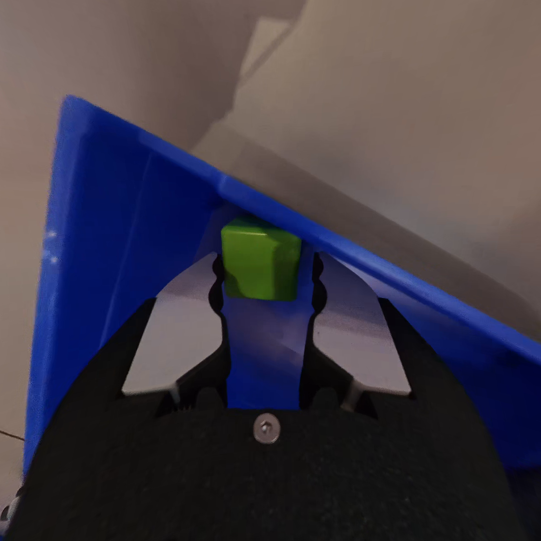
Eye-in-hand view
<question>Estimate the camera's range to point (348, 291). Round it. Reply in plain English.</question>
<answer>Approximately 9cm.</answer>
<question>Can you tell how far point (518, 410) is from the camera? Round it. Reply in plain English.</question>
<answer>Point (518, 410) sits about 17cm away.</answer>
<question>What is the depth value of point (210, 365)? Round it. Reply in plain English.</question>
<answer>Looks like 7cm.</answer>
